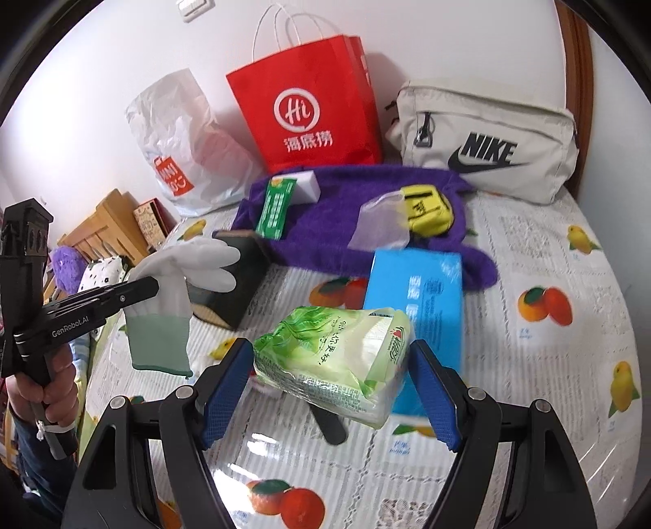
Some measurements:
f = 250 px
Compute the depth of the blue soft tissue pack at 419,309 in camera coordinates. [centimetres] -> 19.1
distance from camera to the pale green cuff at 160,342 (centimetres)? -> 19.1
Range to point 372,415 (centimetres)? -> 9.4
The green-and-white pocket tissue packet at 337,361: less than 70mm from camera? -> No.
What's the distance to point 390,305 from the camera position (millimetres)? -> 202
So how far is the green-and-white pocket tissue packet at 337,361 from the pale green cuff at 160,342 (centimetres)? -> 18.6
